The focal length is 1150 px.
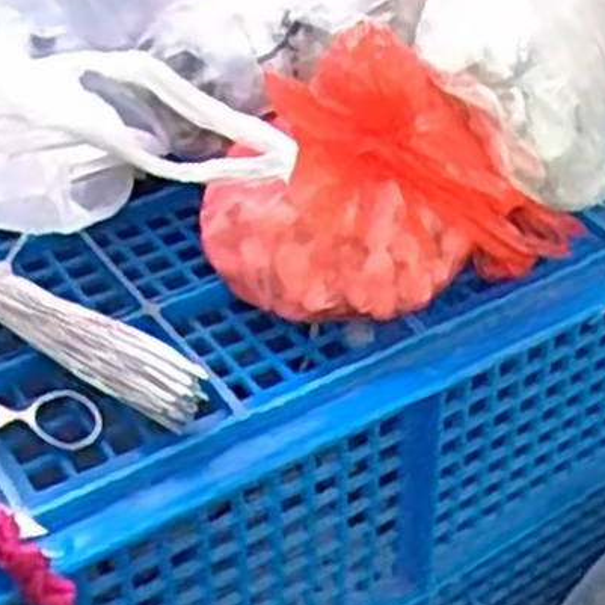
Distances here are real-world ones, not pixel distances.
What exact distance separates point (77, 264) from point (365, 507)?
0.602 feet

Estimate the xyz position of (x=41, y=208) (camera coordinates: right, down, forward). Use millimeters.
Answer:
(-122, -44, 543)

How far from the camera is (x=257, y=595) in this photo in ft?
1.754

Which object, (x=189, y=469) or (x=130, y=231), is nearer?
(x=189, y=469)

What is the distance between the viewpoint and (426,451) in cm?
55.1

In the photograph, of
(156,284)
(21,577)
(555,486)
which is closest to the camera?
(21,577)

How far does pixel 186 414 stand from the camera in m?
0.474

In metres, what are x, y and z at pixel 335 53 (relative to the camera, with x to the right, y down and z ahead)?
(0.014, -0.109, 0.495)

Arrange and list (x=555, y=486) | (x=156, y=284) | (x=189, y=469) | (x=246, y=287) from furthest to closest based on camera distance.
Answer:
1. (x=555, y=486)
2. (x=156, y=284)
3. (x=246, y=287)
4. (x=189, y=469)

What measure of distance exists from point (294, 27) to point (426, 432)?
205 mm

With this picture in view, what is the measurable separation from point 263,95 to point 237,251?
80 mm

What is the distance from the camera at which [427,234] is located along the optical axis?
510 millimetres

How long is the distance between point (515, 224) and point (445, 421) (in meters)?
0.099

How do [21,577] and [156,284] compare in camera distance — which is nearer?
[21,577]

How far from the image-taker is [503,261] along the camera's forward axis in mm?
537

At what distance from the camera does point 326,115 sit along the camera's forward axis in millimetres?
514

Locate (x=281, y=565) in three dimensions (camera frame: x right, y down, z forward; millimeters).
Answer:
(-9, 118, 532)

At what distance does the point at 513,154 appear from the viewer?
0.542 meters

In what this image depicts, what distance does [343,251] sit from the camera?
51.0 cm

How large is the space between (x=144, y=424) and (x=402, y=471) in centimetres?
13.5

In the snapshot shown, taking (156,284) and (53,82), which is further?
(156,284)

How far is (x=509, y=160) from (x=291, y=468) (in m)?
0.179

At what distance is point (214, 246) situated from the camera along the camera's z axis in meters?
0.513
